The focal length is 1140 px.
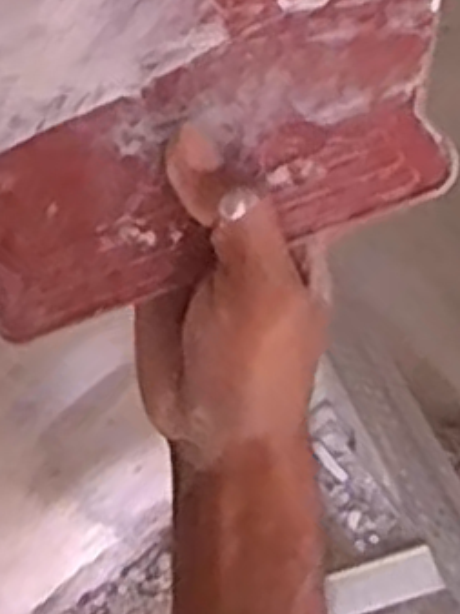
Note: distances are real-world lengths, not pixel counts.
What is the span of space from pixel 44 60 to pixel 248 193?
8.4 cm

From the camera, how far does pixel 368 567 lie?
0.72 m

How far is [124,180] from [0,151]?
43mm

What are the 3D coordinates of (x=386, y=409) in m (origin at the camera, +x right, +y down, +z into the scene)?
(0.104, 0.068, 0.753)

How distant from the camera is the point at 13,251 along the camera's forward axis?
391mm

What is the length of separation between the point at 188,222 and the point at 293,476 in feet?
0.32

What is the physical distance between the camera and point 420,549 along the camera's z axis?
0.72 m

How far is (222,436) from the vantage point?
1.275 feet

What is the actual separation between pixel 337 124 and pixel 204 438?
0.384 ft

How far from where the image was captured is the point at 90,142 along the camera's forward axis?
38.0 centimetres

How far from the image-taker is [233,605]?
0.42m

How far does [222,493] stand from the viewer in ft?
1.34

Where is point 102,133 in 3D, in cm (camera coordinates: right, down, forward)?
(-4.2, -5.8, 37.9)

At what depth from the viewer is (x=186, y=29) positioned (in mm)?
367

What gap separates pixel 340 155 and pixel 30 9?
112 mm

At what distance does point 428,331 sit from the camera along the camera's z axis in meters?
1.51

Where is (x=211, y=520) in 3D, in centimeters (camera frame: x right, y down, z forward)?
(-0.6, 7.8, 41.8)

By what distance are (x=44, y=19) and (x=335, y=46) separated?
0.313ft
